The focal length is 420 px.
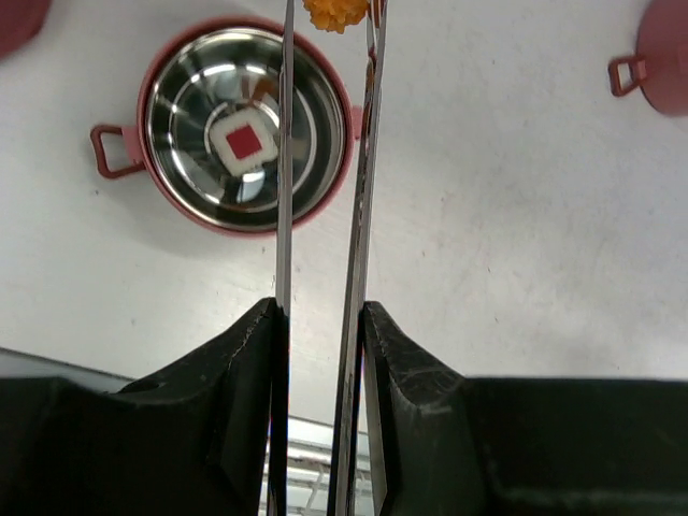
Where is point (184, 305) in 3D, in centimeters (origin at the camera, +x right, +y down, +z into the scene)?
(-12.7, 3.7, 35.2)

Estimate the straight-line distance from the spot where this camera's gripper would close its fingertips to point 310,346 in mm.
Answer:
252

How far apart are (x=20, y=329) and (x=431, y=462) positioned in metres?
0.365

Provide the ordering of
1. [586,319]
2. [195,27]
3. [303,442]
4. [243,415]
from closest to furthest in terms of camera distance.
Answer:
[243,415] < [195,27] < [303,442] < [586,319]

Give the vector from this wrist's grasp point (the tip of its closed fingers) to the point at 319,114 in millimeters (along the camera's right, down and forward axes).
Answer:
(-7, -126, 163)

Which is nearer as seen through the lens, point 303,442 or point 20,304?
point 20,304

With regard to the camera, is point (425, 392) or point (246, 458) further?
point (246, 458)

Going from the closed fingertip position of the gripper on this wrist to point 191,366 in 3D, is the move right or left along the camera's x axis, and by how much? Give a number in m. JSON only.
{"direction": "left", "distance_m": 0.024}

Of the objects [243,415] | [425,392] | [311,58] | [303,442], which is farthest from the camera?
[303,442]

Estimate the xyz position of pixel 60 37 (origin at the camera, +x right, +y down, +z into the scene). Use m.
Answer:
(-0.193, -0.158, 0.293)

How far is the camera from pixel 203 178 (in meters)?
0.311

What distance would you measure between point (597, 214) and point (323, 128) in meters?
0.345

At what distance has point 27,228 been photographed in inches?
12.10

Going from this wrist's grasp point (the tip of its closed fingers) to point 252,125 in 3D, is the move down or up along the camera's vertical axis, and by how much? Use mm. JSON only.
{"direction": "up", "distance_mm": 118}

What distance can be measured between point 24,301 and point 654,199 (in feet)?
2.124

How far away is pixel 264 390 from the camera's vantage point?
12.5 cm

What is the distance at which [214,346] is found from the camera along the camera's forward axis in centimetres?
10.0

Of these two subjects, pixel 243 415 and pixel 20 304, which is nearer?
pixel 243 415

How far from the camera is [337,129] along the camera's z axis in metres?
0.309

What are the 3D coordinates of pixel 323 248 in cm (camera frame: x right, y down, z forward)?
(-1.2, -1.2, 38.0)

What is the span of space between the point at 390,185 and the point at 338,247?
0.076 m

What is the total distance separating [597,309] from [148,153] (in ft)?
1.653

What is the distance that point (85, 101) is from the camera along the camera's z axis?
304 millimetres

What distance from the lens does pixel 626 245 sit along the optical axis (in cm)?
49.4

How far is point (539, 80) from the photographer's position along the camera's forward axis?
418 mm

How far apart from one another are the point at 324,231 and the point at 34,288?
0.231m

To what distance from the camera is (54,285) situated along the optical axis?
1.048 ft
